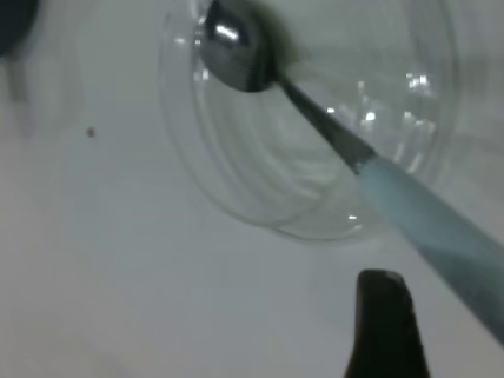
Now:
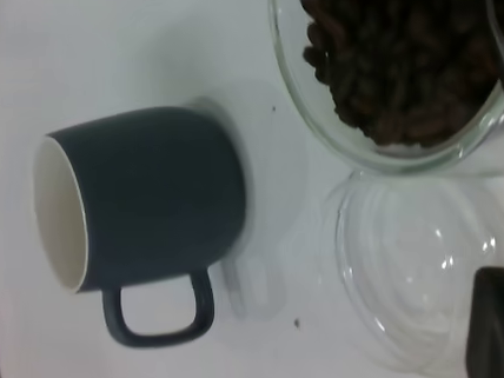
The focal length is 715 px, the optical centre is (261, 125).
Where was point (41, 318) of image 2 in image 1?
out of view
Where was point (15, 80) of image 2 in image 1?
out of view
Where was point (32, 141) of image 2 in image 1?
out of view
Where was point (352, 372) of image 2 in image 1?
[147, 184]
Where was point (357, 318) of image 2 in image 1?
[158, 115]
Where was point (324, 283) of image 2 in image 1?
[124, 76]
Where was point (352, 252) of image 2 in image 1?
[160, 29]
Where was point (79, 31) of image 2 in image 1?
out of view
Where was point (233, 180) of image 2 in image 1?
out of view
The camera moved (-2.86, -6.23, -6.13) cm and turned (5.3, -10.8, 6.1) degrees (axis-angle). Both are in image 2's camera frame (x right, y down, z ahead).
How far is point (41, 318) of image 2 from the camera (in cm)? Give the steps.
Same point in image 1: out of view, so can't triangulate
Depth ~ 69.6 cm
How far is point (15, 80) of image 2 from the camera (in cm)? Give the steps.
Same point in image 1: out of view, so can't triangulate
Depth ~ 65.5 cm
